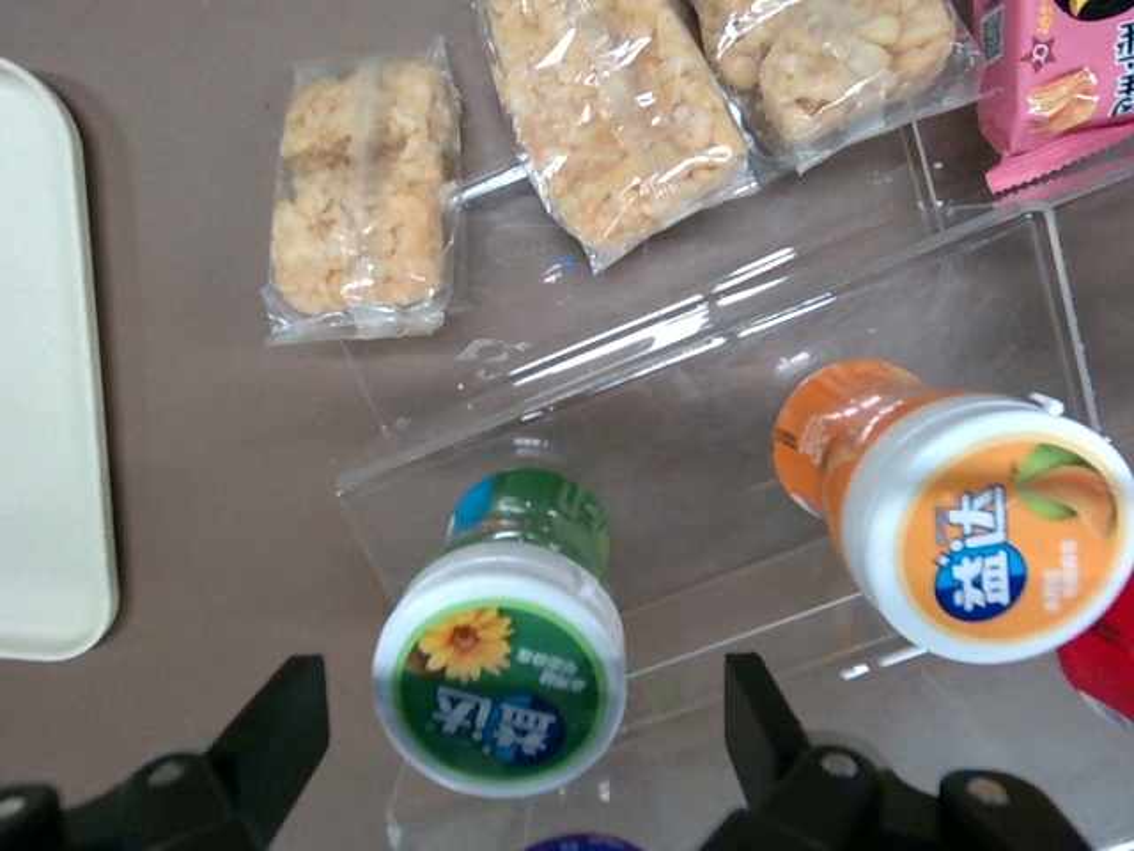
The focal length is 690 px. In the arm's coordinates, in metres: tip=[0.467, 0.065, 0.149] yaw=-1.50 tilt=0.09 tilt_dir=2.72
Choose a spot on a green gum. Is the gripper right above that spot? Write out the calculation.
Green gum: at (502, 665)
Going straight down, the gripper lands at: (531, 661)
Error right in the image ≈ -0.006 m
Error up in the image ≈ 0.006 m
Image right, in the arm's axes = (cos(yaw), sin(yaw)) = (cos(-1.50), sin(-1.50)) = (0.071, -0.997)
Image up, in the arm's axes = (-sin(yaw), cos(yaw)) = (0.997, 0.071)
Move = error right × image right + error up × image up = -0.006 × (0.071, -0.997) + 0.006 × (0.997, 0.071) = (0.006, 0.006) m
New position = tip + move = (0.467, 0.065) + (0.006, 0.006) = (0.473, 0.071) m
Length of the move = √(0.006² + 0.006²) = 0.008 m
Lined up (within 0.02 m)? 0.008 < 0.02, so yes
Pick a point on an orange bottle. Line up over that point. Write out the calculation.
Orange bottle: at (966, 515)
Going straight down, the gripper lands at: (531, 661)
Error right in the image ≈ 0.088 m
Error up in the image ≈ 0.038 m
Image right, in the arm's axes = (cos(yaw), sin(yaw)) = (cos(-1.50), sin(-1.50)) = (0.071, -0.997)
Image up, in the arm's axes = (-sin(yaw), cos(yaw)) = (0.997, 0.071)
Move = error right × image right + error up × image up = 0.088 × (0.071, -0.997) + 0.038 × (0.997, 0.071) = (0.044, -0.085) m
New position = tip + move = (0.467, 0.065) + (0.044, -0.085) = (0.511, -0.020) m
Length of the move = √(0.044² + (-0.085)²) = 0.096 m
Lined up before the move (within 0.02 m)? 0.096 ≥ 0.02, so no
